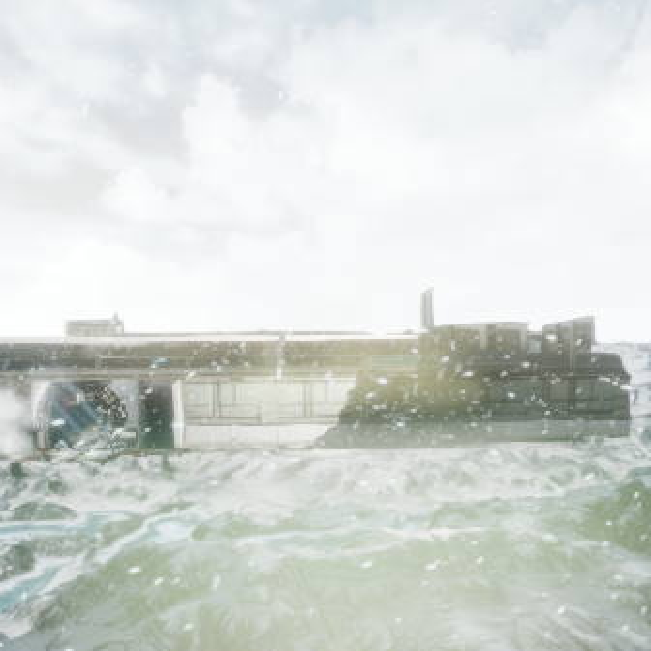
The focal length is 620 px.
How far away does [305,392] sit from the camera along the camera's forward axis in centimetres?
2458

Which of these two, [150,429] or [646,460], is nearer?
[646,460]

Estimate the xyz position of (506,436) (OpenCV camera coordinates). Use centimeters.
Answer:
(742, 469, 2450)

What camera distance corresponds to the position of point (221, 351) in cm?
2695

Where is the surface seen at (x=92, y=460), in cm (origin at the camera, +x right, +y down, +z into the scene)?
(-857, 516, 2283)

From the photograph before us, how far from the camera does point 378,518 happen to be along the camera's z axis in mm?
16867

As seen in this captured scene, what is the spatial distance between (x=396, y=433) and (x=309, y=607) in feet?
53.6

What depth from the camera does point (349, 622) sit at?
320 inches

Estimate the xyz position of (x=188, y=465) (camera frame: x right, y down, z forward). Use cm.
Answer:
(-504, 540, 2279)

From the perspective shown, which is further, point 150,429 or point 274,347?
point 274,347

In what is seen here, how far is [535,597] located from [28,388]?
21190 mm

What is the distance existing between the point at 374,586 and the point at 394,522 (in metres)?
8.30

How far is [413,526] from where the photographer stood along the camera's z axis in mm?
16931

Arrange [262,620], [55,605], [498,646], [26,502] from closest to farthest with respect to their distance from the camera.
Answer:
[498,646], [262,620], [55,605], [26,502]

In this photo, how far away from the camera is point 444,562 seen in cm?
922

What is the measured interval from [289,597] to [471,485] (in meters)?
12.4

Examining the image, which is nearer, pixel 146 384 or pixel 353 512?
pixel 353 512

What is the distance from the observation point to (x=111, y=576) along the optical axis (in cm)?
967

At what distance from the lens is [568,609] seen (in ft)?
28.6

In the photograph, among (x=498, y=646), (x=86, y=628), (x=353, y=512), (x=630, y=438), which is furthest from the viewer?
(x=630, y=438)

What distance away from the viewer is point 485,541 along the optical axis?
33.2 ft

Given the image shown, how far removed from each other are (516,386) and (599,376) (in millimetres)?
3464

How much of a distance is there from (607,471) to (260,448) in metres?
12.3
